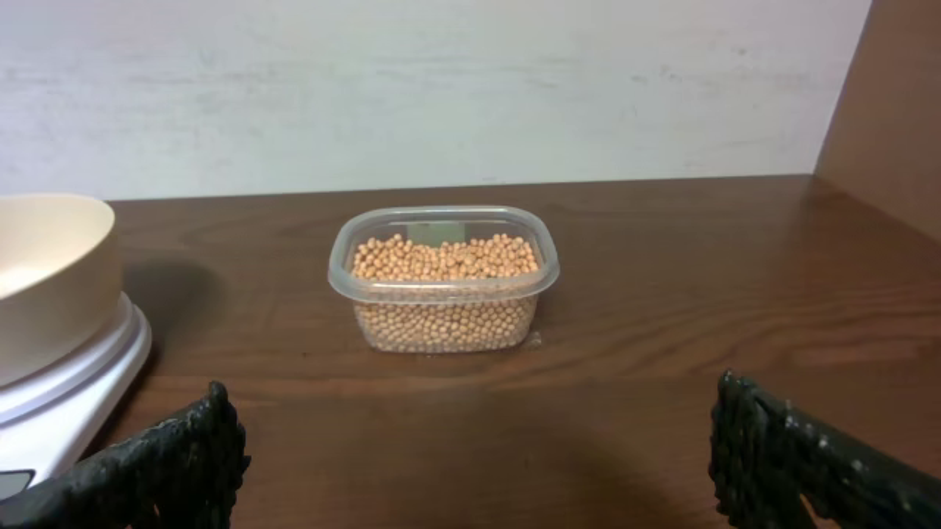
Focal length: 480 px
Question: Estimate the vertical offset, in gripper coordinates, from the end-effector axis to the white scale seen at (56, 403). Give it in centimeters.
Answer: down: 12.1 cm

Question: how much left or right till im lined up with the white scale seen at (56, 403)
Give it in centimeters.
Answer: left: 24.4 cm

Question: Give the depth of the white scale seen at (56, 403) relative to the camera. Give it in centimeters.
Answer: 28.0 cm

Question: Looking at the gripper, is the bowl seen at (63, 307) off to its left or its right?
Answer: left

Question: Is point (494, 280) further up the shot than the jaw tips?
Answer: yes

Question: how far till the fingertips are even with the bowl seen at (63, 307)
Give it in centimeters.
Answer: 16.0 cm

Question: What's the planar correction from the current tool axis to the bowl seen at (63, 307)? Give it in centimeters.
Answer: left: 22.9 cm, down: 6.4 cm

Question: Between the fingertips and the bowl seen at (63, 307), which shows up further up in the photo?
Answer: the bowl seen at (63, 307)

